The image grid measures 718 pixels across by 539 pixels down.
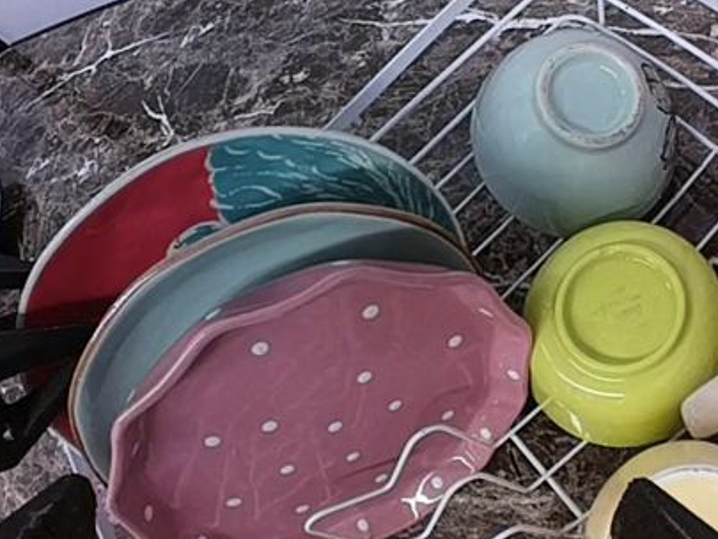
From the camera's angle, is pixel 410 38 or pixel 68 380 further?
pixel 410 38

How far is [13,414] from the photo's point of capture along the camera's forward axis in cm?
21.4

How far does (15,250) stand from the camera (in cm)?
59.9

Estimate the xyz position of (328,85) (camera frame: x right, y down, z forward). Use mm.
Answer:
(-24, -144, 464)

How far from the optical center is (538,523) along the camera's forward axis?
29.8cm

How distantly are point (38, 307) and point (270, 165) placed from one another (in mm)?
105

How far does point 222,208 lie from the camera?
0.734 ft

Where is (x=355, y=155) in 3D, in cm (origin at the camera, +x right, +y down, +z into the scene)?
(-0.1, -4.4, 23.3)

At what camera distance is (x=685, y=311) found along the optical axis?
0.236 m

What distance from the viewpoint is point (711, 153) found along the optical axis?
0.313 metres

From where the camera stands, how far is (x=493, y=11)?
0.416 meters

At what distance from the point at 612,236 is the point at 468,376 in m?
0.091

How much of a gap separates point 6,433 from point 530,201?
263 mm

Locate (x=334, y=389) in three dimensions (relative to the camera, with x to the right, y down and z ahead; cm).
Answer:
(-1.0, 4.7, 23.5)

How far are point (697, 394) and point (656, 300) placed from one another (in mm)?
49

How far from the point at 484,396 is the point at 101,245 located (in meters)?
0.184

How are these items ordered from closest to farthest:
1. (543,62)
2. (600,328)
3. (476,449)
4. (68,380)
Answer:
(68,380) → (600,328) → (543,62) → (476,449)

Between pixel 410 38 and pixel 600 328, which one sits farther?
pixel 410 38

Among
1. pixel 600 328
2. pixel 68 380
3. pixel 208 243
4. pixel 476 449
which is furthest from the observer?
pixel 476 449

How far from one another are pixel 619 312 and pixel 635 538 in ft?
0.567

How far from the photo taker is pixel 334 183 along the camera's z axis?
0.235 meters

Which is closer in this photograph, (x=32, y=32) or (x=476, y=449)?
(x=476, y=449)

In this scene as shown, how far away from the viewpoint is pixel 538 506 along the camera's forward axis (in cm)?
30.1
